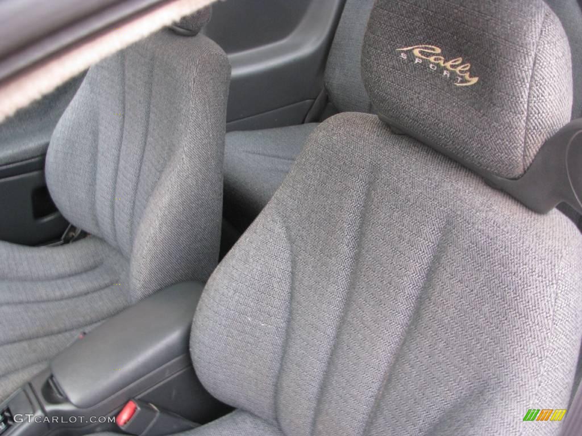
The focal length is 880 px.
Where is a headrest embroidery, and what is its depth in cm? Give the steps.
Location: (441, 63)
Edges: (396, 49), (478, 80)
Size in the image = √((478 - 396)² + (80 - 49)²) = 88 px
Actual size ≈ 11.4 cm
Distance from the camera = focal length × actual size / size in the image = 880 × 11.4 / 88 = 114.0 cm
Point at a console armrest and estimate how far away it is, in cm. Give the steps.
Location: (127, 346)
Edges: (61, 391), (203, 286)
Size in the image = √((203 - 61)² + (391 - 286)²) = 177 px
Actual size ≈ 30.0 cm
Distance from the camera = focal length × actual size / size in the image = 880 × 30.0 / 177 = 149.2 cm
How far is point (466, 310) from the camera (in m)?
1.192
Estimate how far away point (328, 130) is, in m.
1.337
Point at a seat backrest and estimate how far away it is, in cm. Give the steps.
Location: (148, 154)
Edges: (139, 296), (158, 33)
Size in the image = √((158 - 139)² + (296 - 33)²) = 264 px
Actual size ≈ 49.8 cm
Distance from the camera = focal length × actual size / size in the image = 880 × 49.8 / 264 = 166.0 cm
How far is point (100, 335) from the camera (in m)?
1.504
